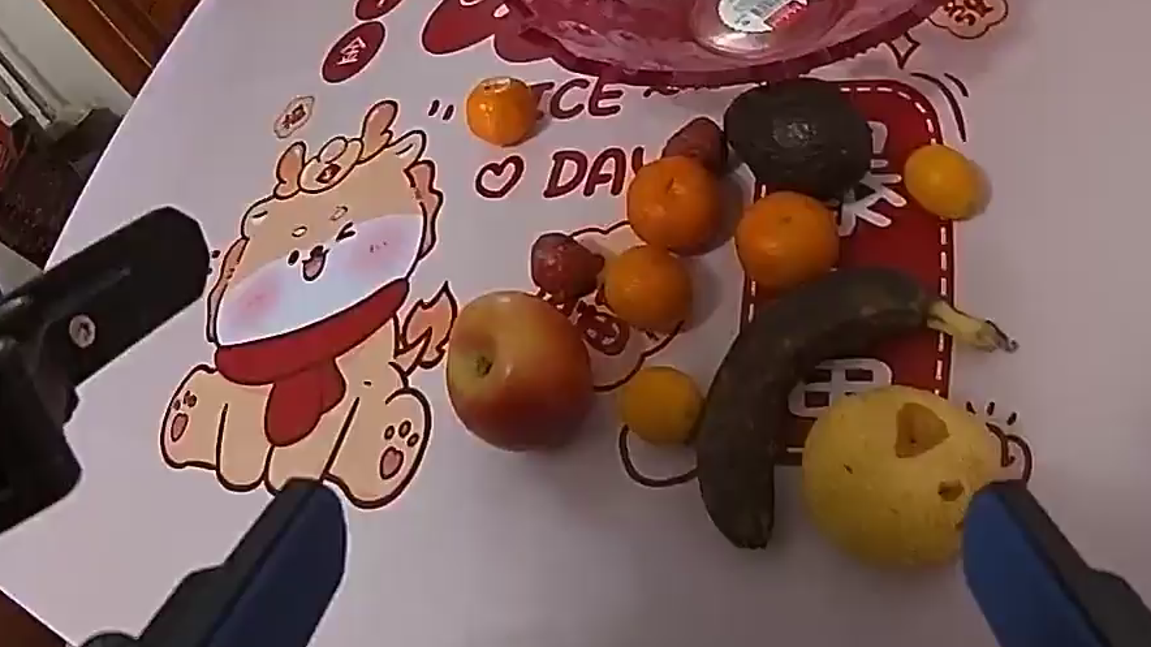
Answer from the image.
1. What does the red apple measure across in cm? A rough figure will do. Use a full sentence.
The real width of the red apple is roughly 6 cm.
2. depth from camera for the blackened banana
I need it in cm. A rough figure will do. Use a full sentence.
The blackened banana lies at roughly 31 cm from the camera.
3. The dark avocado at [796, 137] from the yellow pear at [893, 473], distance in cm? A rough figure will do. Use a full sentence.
A straight line from the dark avocado to the yellow pear would be 16 cm long.
